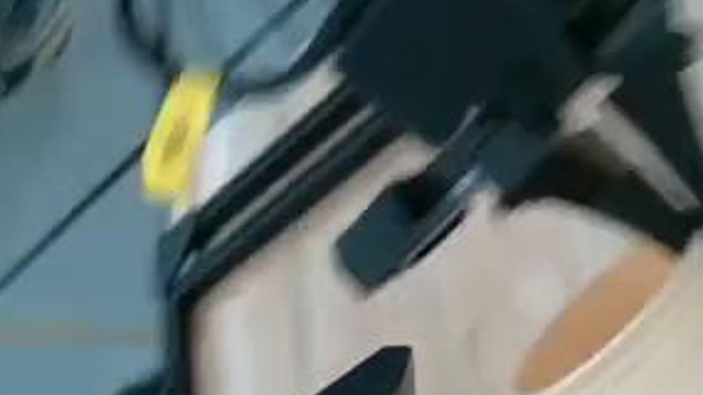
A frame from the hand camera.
distance camera the mug seen at (610, 388)
In centimetres, please.
=> roughly 19.9 centimetres
Checking: how far is the spot at pixel (127, 201) from the mug seen at (610, 388), in centimetres?
=> roughly 287.5 centimetres
What's the distance from my viewpoint to the spot at pixel (603, 213), in centimetres?
=> roughly 22.2 centimetres
Let me know the depth of the spot at pixel (75, 393). In centimetres, please.
=> roughly 269.4 centimetres
I need the actual distance from the spot at pixel (75, 393) to the spot at pixel (679, 255), not the on-screen one. In centimetres, please.
=> roughly 272.6 centimetres
How far from the camera would you say the spot at pixel (166, 322) is, in centimetres?
=> roughly 71.1 centimetres
